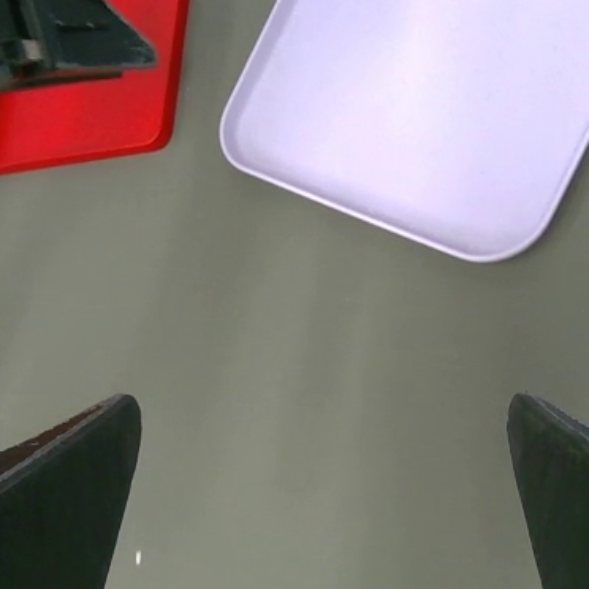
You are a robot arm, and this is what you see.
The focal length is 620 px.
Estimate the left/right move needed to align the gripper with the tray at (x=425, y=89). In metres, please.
Right: 0.054 metres
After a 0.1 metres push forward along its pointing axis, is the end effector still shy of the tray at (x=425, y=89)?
Yep
